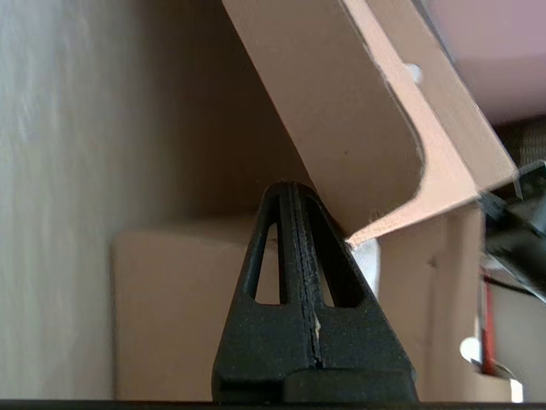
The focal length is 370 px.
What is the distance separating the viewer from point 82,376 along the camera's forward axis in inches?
7.70

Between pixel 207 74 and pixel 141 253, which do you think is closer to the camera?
pixel 141 253

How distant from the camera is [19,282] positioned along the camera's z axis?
171mm

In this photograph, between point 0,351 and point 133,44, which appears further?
point 133,44

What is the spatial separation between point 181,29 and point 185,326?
0.684ft

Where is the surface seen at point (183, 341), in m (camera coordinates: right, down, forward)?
(-0.044, 0.067, 0.178)

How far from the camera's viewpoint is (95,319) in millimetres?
203

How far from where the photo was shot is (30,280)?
0.575 ft

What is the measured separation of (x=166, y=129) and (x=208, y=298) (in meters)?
0.133

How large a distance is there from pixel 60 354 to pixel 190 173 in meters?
0.139

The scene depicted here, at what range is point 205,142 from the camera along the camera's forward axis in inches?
11.02

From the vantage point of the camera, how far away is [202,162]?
27.7 centimetres

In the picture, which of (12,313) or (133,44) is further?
(133,44)

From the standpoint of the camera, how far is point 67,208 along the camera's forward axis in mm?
193

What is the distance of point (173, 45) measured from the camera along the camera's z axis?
261mm

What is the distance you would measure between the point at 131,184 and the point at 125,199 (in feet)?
0.034

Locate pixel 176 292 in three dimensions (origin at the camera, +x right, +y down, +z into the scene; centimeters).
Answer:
(-4.8, 4.3, 18.1)

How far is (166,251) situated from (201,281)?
2.6cm

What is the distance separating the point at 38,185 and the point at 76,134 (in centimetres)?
3.5

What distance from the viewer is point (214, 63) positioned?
11.55 inches

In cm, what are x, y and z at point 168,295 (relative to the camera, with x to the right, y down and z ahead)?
(-5.3, 4.6, 18.4)
